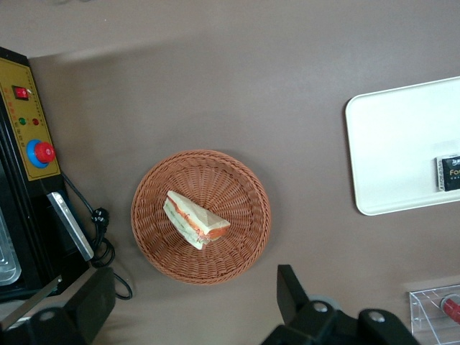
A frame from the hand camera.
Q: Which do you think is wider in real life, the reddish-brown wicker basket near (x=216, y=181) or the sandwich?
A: reddish-brown wicker basket
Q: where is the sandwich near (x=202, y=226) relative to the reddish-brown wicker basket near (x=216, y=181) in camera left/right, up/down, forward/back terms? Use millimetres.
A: 22 to the left / 82 down / 94 back
